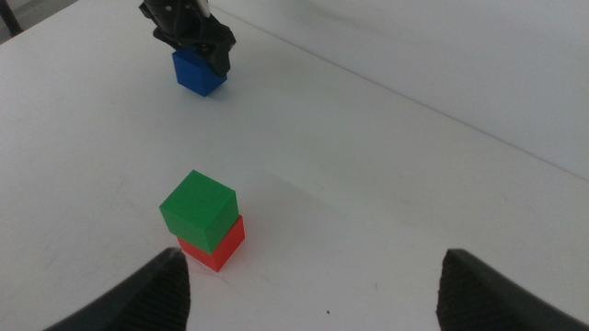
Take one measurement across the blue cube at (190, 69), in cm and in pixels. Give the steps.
Actual size ≈ 7.2 cm
Edges: (172, 54), (214, 89)
Size in the image = √((214 − 172)² + (89 − 54)²) = 55 px
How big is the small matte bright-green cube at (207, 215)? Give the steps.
Actual size ≈ 6.7 cm
Edges: (174, 190), (228, 230)
Size in the image = √((228 − 174)² + (230 − 190)²) = 67 px
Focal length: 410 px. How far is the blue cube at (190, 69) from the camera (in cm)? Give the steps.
Depth = focal length × actual size / size in the image = 410 × 7.2 / 55 = 53.7 cm
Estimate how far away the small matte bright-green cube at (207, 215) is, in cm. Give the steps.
Depth = focal length × actual size / size in the image = 410 × 6.7 / 67 = 41.0 cm
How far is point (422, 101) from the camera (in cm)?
61.7
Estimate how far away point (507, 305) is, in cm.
8.5
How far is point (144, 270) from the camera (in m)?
0.099
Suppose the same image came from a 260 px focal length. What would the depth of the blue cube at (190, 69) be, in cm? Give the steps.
Depth = focal length × actual size / size in the image = 260 × 7.2 / 55 = 34.0 cm
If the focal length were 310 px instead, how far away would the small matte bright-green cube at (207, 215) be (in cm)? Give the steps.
Depth = focal length × actual size / size in the image = 310 × 6.7 / 67 = 31.0 cm
